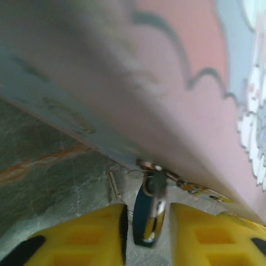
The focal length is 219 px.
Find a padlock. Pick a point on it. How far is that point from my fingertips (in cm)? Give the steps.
Where the fingertips would meet: pixel (147, 214), depth ≈ 9.4 cm
Padlock: pixel (144, 217), depth ≈ 8.0 cm
Ahead = object depth - fingertip depth = 8.0 - 9.4 = -1.4 cm
Right of the fingertips ≈ -0.1 cm
Down from the fingertips ≈ -0.4 cm
Distance = sqrt(ahead^2 + right^2 + down^2) = sqrt((-1.4)^2 + (-0.1)^2 + (-0.4)^2) = 1.5 cm
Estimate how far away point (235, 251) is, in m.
0.058
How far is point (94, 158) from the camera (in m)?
0.113
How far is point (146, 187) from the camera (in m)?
0.079
